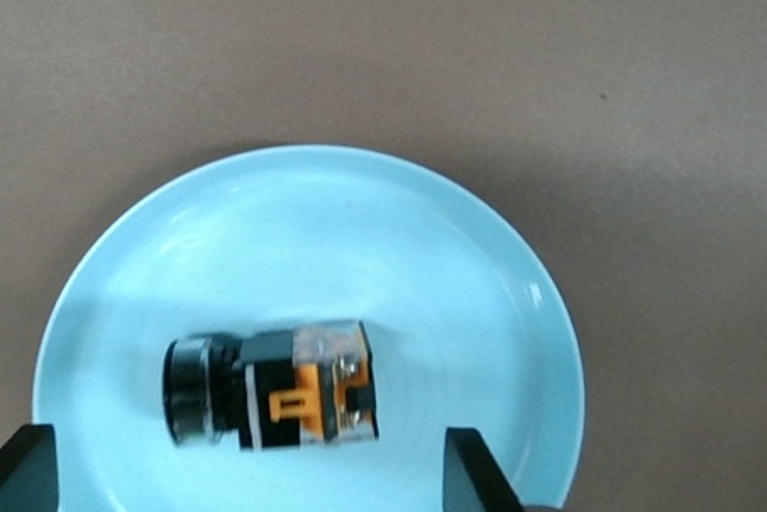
Up or down relative to the camera picture to get the arm pointing at the light blue plate seen at (288, 234)?
a) up b) down

a)

Estimate how far from the lens the light blue plate seen at (288, 234) is.
a) 0.113 meters b) 0.226 meters

b)

Please report the left/right offset of the light blue plate seen at (288, 234) from the gripper. Measure in metres.

Right 0.009 meters.

